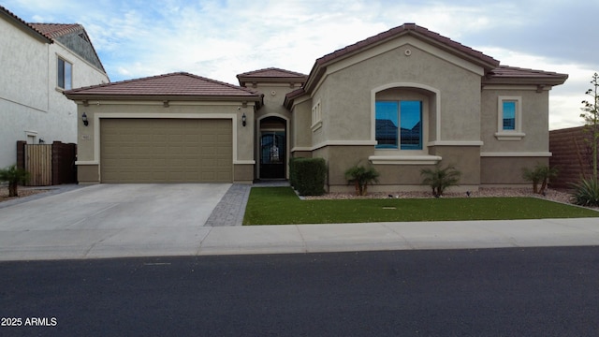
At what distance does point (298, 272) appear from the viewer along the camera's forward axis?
228 inches

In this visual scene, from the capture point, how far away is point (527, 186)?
16.2m

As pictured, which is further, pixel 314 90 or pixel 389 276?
pixel 314 90

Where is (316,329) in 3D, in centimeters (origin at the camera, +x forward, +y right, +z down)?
(390, 16, 151)

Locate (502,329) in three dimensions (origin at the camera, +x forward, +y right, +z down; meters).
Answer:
(3.90, 1.90, 1.50)

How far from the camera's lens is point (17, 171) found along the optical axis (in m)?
13.6

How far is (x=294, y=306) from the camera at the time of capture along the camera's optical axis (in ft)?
14.8

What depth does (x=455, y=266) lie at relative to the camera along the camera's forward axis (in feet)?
20.0

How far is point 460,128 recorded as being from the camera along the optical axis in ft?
47.3

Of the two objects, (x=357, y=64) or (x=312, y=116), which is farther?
(x=312, y=116)

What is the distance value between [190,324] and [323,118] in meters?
11.6

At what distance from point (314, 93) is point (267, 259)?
39.1 feet

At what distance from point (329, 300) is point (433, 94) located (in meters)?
11.3

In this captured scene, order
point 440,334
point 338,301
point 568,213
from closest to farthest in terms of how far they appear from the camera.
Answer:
point 440,334
point 338,301
point 568,213

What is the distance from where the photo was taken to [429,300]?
15.4 feet

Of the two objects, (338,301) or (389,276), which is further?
(389,276)

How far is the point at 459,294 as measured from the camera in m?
4.88

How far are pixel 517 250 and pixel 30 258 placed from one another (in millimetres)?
8017

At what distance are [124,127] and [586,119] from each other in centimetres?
1697

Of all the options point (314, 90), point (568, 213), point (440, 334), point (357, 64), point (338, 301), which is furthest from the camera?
point (314, 90)

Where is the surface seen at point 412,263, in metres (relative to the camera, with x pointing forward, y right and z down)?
(6.26, 1.69, 1.43)

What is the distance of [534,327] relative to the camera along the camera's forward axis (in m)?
3.94

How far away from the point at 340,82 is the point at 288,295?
10.2 m
